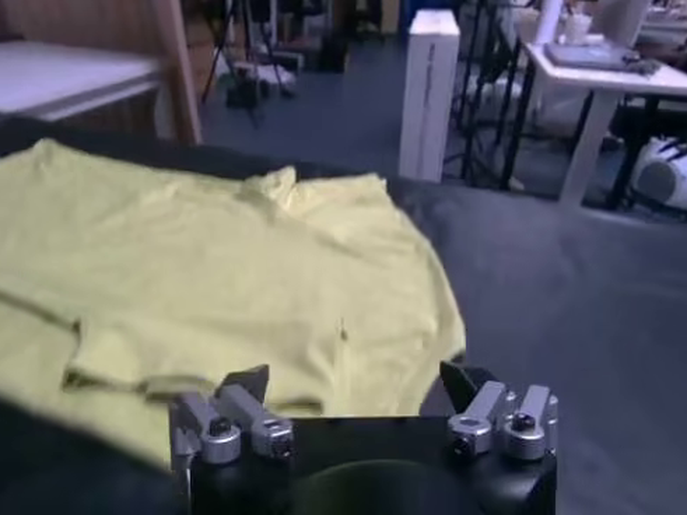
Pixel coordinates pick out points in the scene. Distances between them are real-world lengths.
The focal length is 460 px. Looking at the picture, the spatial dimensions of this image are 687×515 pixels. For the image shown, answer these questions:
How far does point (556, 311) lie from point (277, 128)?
316.0cm

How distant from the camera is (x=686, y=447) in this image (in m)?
0.271

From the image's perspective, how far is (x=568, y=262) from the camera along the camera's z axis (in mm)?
433

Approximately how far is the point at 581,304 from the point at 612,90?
3.152 feet

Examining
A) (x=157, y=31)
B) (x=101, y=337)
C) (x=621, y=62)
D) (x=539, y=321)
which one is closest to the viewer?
(x=101, y=337)

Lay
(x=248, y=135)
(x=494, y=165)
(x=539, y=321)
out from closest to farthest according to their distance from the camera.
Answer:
(x=539, y=321)
(x=494, y=165)
(x=248, y=135)

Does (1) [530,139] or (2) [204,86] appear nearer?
(1) [530,139]

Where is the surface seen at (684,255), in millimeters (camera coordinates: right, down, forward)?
(332, -2, 450)

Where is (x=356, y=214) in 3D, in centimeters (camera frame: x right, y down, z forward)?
(1.3, -4.5, 48.8)

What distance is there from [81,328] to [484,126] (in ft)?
11.528

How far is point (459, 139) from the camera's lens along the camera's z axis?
328.5 cm

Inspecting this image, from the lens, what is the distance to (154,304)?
1.157 feet

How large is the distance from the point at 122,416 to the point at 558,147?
3336 mm

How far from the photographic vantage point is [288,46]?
16.650 ft

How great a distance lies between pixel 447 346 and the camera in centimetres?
32.5

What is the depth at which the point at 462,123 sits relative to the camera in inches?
135.05

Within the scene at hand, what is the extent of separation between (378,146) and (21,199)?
108.11 inches

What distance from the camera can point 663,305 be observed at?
384mm

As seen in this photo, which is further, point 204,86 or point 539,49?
point 204,86

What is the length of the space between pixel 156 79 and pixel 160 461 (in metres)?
1.173

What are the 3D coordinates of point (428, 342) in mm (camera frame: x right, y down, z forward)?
(61, 61, 333)

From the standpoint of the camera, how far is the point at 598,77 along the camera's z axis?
1.130 metres

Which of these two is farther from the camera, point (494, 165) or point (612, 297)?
point (494, 165)
